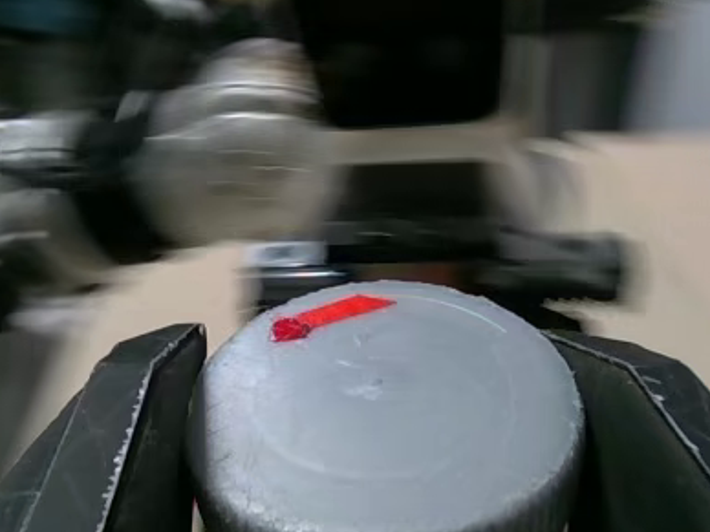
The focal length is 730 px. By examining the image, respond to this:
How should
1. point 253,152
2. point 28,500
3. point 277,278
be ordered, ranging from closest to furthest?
point 28,500
point 277,278
point 253,152

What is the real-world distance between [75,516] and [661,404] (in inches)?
2.28

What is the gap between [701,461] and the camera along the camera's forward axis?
0.067 m

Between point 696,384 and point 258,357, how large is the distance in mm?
50

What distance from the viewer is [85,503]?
2.38 inches

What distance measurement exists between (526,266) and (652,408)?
2.67 inches

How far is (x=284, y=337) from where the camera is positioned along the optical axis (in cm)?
9.3

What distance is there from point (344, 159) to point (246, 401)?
0.289 feet

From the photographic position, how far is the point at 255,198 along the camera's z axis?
0.251 m

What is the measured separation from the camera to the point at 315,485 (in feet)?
0.239

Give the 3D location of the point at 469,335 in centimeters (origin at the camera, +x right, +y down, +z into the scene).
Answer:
(1.4, 0.9, 9.3)

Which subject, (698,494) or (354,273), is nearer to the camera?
(698,494)

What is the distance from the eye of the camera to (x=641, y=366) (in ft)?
0.270

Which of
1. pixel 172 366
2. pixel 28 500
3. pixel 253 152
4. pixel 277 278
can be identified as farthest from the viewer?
pixel 253 152

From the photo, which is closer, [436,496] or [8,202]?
[436,496]

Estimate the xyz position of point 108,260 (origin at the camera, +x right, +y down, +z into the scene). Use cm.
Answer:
(-9.8, -0.2, 28.1)

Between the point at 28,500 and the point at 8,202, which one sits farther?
the point at 8,202

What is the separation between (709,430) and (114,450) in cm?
5.7

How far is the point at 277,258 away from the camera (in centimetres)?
14.3

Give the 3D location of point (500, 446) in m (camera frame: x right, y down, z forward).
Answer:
(0.015, 0.019, 0.077)

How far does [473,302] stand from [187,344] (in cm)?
3.9

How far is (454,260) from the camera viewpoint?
142mm

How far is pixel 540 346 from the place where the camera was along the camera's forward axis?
90mm
